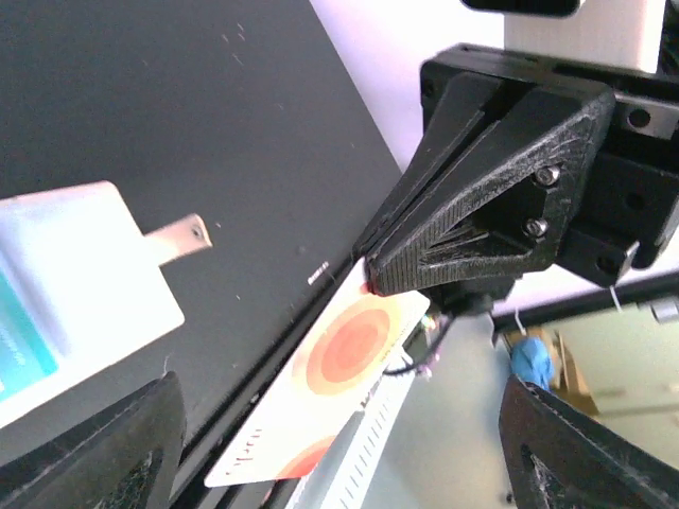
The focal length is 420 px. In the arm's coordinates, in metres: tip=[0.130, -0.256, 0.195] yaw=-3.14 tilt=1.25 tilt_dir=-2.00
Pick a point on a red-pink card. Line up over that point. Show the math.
Red-pink card: at (346, 357)
Where the gripper would land: (36, 463)
Error right in the picture ≈ 0.030 m
Error up in the picture ≈ 0.025 m
Picture right, in the arm's axes = (cos(yaw), sin(yaw)) = (cos(-3.14), sin(-3.14)) = (-1.000, -0.002)
Picture up, in the arm's axes = (-sin(yaw), cos(yaw)) = (0.002, -1.000)
Move = error right × picture right + error up × picture up = 0.030 × (-1.000, -0.002) + 0.025 × (0.002, -1.000) = (-0.030, -0.025) m
Target = tip + move = (0.130, -0.256) + (-0.030, -0.025) = (0.100, -0.281) m
Length of the move = √((-0.030)² + (-0.025)²) = 0.039 m
Lined up to begin with (within 0.02 m)? 0.039 ≥ 0.02, so no
